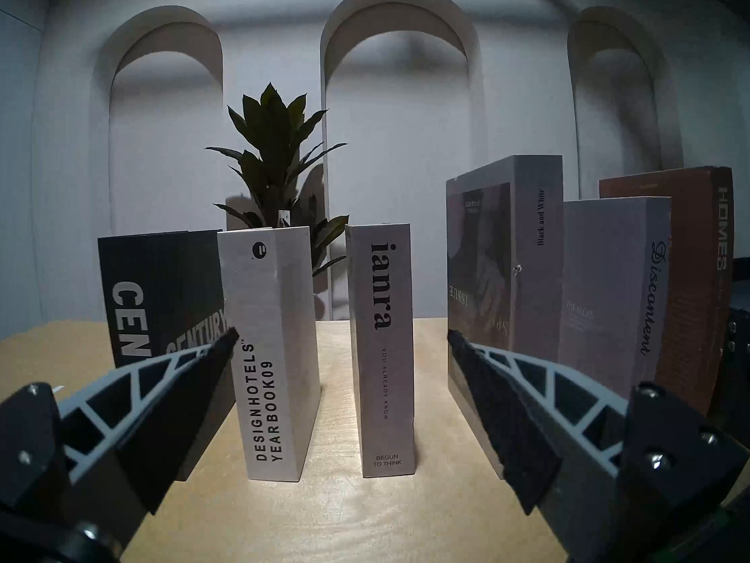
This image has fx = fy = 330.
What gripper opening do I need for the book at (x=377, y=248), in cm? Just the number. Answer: 5.0
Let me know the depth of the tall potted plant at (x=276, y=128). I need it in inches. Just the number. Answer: 49.6
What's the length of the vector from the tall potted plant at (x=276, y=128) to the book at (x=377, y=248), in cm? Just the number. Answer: 116.1
